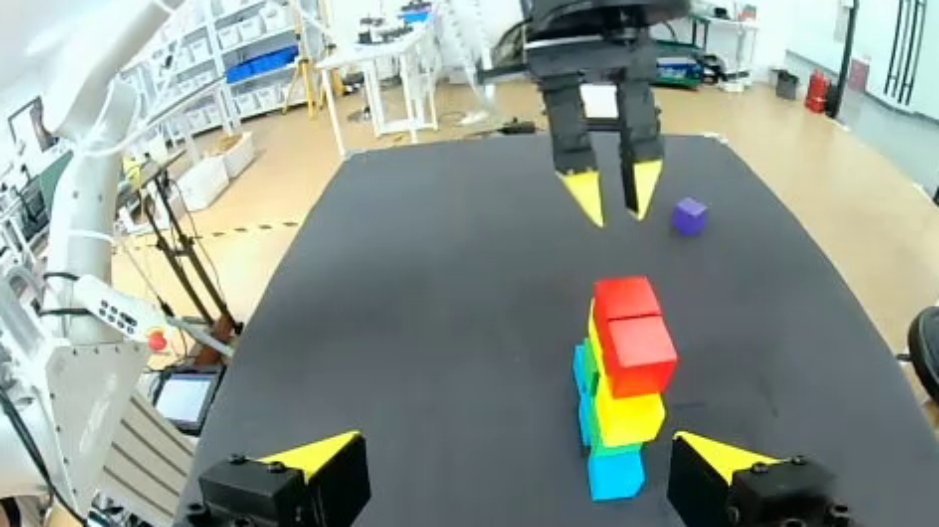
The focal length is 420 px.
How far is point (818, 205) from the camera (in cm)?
202.6
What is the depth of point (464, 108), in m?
3.128
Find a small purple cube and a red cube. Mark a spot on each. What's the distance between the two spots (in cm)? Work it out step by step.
Small purple cube: pixel (691, 215), depth ≈ 45.9 cm
Red cube: pixel (637, 347), depth ≈ 20.3 cm
Gap in the image plane ≈ 17.4 cm
Depth gap = 45.9 − 20.3 = 25.6 cm
Distance = √(gap in the image plane² + depth gap²) = √(17.4² + 25.6²) = 31.0 cm
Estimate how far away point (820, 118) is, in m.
3.303
